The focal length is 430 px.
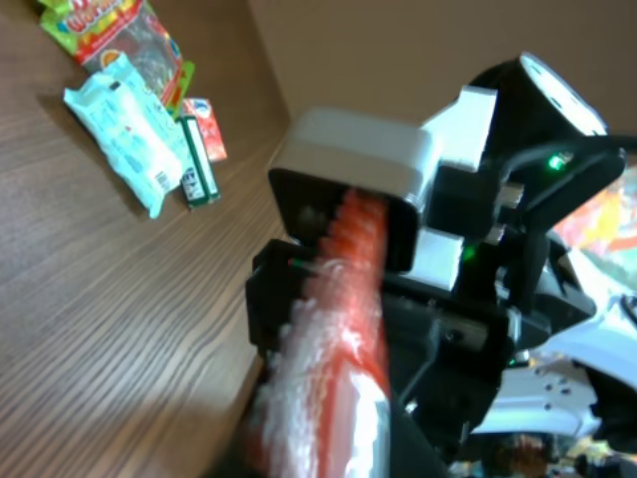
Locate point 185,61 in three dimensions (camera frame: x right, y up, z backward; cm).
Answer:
(-15.4, 20.6, -50.3)

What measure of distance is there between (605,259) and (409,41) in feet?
6.586

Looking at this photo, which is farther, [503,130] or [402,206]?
[503,130]

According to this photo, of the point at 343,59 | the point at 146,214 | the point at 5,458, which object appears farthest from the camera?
the point at 343,59

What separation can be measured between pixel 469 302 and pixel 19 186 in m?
0.306

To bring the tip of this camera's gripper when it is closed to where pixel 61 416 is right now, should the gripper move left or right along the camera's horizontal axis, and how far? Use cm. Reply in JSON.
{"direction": "left", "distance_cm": 17.5}

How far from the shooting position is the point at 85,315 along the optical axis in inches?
12.90

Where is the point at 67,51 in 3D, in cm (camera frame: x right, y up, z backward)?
(-21.2, 15.9, -36.7)

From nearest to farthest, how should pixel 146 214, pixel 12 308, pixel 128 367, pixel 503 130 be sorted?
1. pixel 503 130
2. pixel 12 308
3. pixel 128 367
4. pixel 146 214

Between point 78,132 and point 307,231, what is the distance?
0.306 m

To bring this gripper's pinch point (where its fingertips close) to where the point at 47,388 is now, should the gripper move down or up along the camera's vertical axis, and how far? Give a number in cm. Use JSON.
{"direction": "down", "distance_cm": 6.5}

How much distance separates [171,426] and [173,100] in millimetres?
323

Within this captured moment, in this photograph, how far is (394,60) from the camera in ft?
2.549

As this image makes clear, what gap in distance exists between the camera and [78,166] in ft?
1.161

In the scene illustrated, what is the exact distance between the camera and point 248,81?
28.09 inches

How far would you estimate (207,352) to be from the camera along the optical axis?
0.454 metres

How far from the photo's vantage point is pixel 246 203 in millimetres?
611

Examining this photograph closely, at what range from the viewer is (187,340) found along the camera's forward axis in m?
0.429

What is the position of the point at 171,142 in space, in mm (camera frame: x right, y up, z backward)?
(-140, 92, -415)

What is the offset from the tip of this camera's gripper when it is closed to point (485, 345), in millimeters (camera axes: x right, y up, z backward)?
(59, -5, -59)

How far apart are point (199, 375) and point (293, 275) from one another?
323 millimetres

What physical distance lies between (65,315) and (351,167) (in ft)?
0.945

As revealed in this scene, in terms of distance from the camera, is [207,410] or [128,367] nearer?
[128,367]

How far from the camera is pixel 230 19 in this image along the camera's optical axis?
0.702 m

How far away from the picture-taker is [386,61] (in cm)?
78.1

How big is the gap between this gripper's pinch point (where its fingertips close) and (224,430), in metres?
0.404
